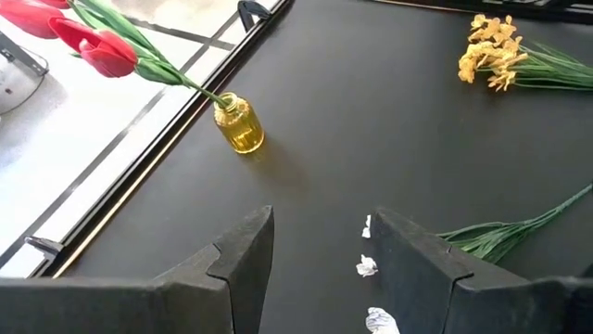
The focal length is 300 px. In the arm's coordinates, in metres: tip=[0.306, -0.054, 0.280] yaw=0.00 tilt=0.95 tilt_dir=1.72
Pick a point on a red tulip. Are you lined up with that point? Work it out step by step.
Red tulip: pixel (106, 51)
Spot straight below the gripper: (358, 321)
Offset right in the picture ≈ -0.148 m
Offset up in the picture ≈ 0.139 m
Picture right, in the arm's axes = (cos(yaw), sin(yaw)) = (cos(0.00), sin(0.00)) = (1.000, 0.000)
Picture up, in the arm's axes = (-sin(yaw), cos(yaw)) = (0.000, 1.000)
Move = offset right * picture right + offset up * picture up = -0.148 * (1.000, 0.000) + 0.139 * (0.000, 1.000) = (-0.148, 0.139) m
New position = tip + move = (0.306, -0.054) + (-0.148, 0.139) = (0.158, 0.085) m
Length of the move = sqrt((-0.148)^2 + 0.139^2) = 0.203 m
Lined up (within 0.02 m)? 0.203 >= 0.02, so no
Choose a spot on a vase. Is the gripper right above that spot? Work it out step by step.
Vase: pixel (235, 119)
Spot straight below the gripper: (358, 321)
Offset right in the picture ≈ -0.148 m
Offset up in the picture ≈ 0.263 m
Picture right, in the arm's axes = (cos(yaw), sin(yaw)) = (cos(0.00), sin(0.00)) = (1.000, 0.000)
Picture up, in the arm's axes = (-sin(yaw), cos(yaw)) = (0.000, 1.000)
Move = offset right * picture right + offset up * picture up = -0.148 * (1.000, 0.000) + 0.263 * (0.000, 1.000) = (-0.148, 0.263) m
New position = tip + move = (0.306, -0.054) + (-0.148, 0.263) = (0.158, 0.209) m
Length of the move = sqrt((-0.148)^2 + 0.263^2) = 0.302 m
Lined up (within 0.02 m)? 0.302 >= 0.02, so no
